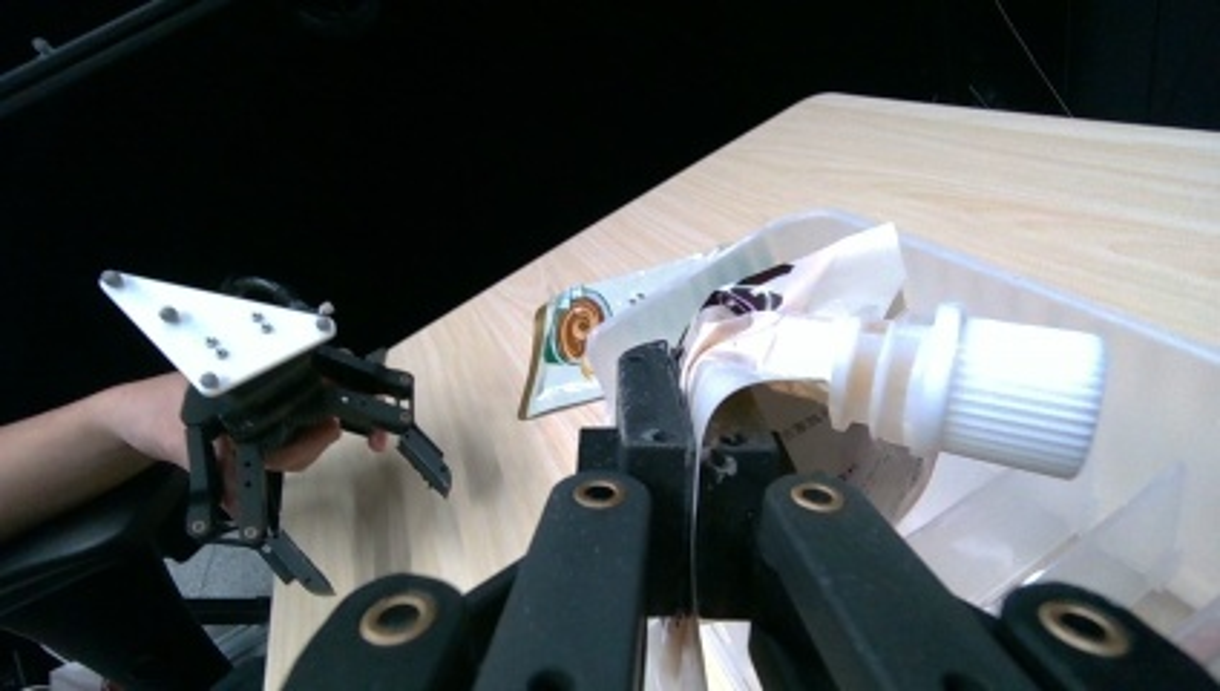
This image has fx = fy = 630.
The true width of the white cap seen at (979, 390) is 0.7 in.
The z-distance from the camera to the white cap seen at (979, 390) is 3.2 in.
